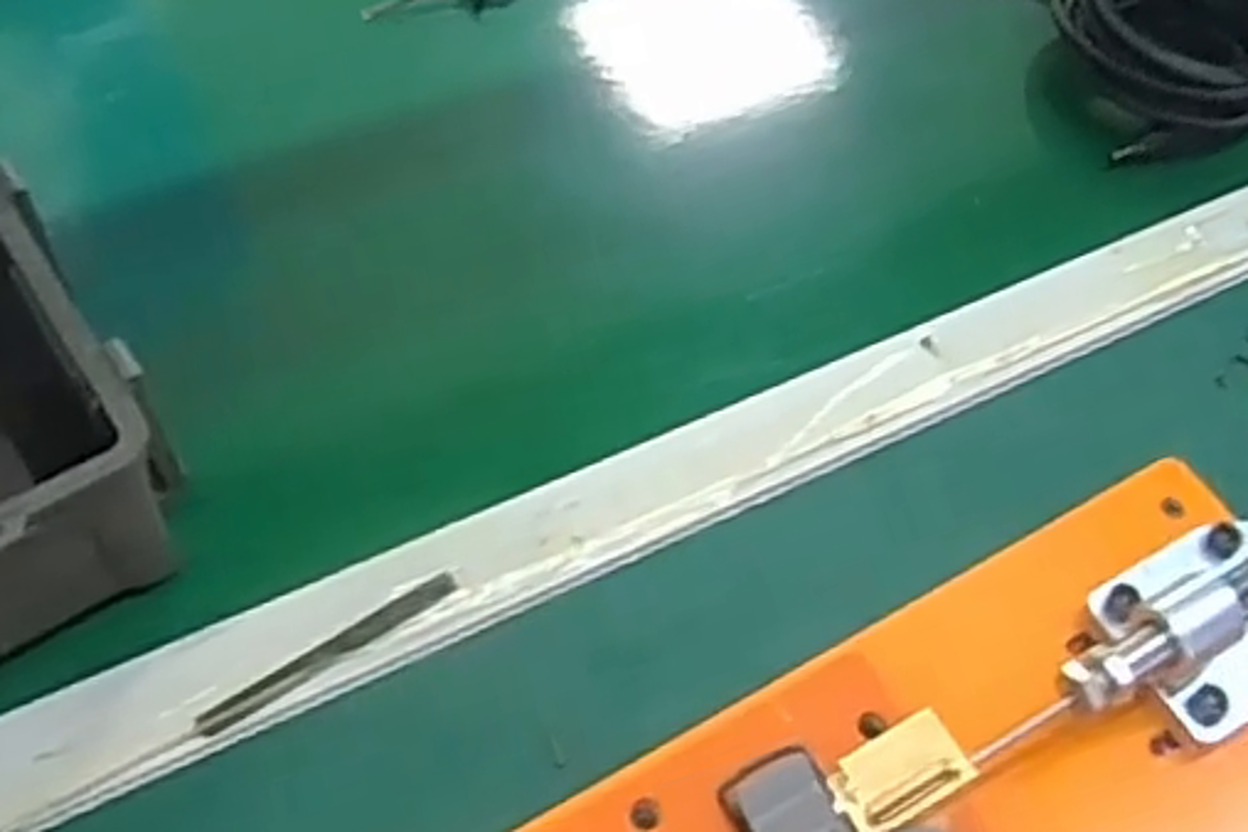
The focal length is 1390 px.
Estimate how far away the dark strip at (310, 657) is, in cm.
45.9
